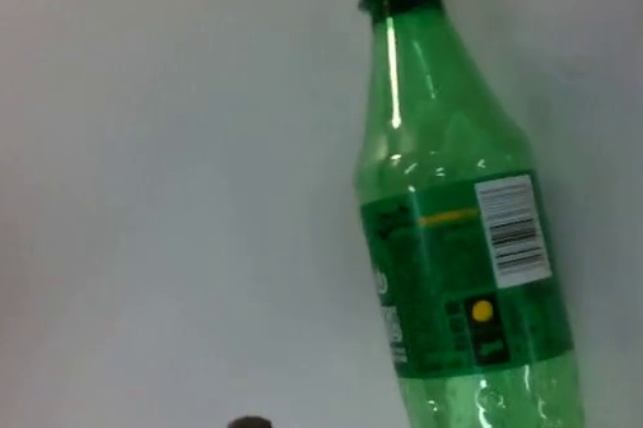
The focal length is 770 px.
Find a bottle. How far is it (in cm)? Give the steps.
Position in the image: (452, 210)
Edge pixels: (375, 267), (547, 229)
Apparent size = sqrt((547 - 375)^2 + (267 - 229)^2) = 176 px
Physical size ≈ 5.7 cm
Depth = focal length * physical size / apparent size = 770 * 5.7 / 176 = 24.9 cm
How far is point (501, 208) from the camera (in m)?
0.243
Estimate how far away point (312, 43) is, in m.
0.308
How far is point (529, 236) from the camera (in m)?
0.245
